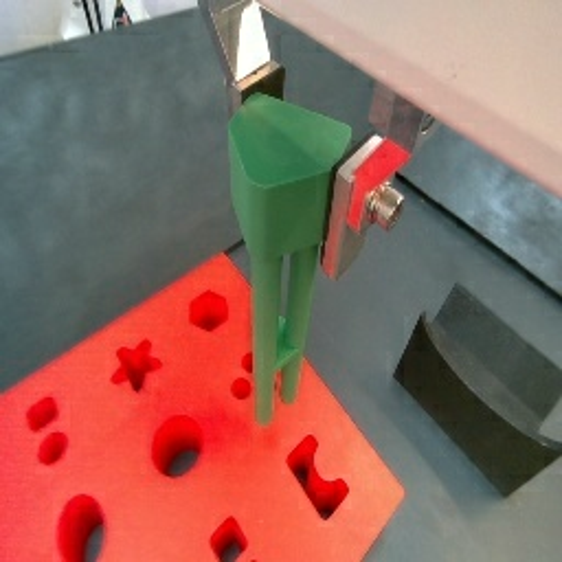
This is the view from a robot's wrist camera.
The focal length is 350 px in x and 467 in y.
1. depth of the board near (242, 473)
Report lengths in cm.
Close to 24.3 cm.
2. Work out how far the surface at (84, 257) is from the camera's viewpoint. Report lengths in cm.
Close to 33.7 cm.
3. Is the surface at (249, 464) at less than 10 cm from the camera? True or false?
False.
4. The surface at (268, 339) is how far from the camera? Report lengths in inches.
6.6 in.
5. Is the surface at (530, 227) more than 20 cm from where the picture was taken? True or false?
True.
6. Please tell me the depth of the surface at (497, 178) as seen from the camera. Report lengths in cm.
About 45.6 cm.
